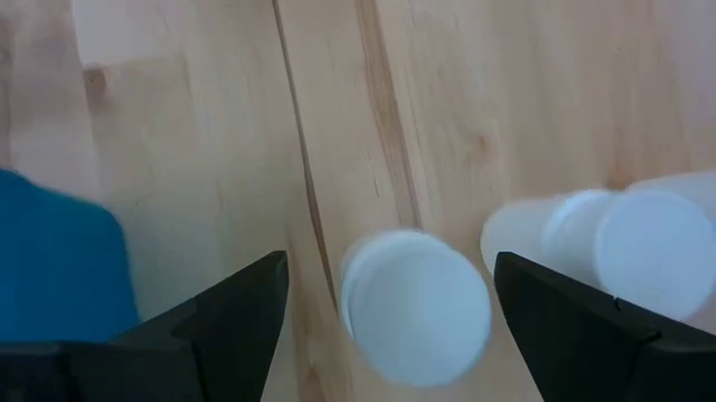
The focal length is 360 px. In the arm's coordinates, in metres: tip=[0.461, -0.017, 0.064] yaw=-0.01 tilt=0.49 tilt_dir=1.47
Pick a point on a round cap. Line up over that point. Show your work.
Round cap: pixel (416, 313)
Where the gripper would land: (394, 267)
Error right in the picture ≈ 0.003 m
Error up in the picture ≈ -0.011 m
Picture right, in the arm's axes = (cos(yaw), sin(yaw)) = (cos(-0.01), sin(-0.01)) = (1.000, -0.010)
Picture up, in the arm's axes = (-sin(yaw), cos(yaw)) = (0.010, 1.000)
Move = error right * picture right + error up * picture up = 0.003 * (1.000, -0.010) + (-0.011) * (0.010, 1.000) = (0.003, -0.011) m
Target = tip + move = (0.461, -0.017) + (0.003, -0.011) = (0.464, -0.028) m
Distance to move = sqrt(0.003^2 + (-0.011)^2) = 0.011 m
Lined up before moving (within 0.02 m)? 0.011 < 0.02, so yes
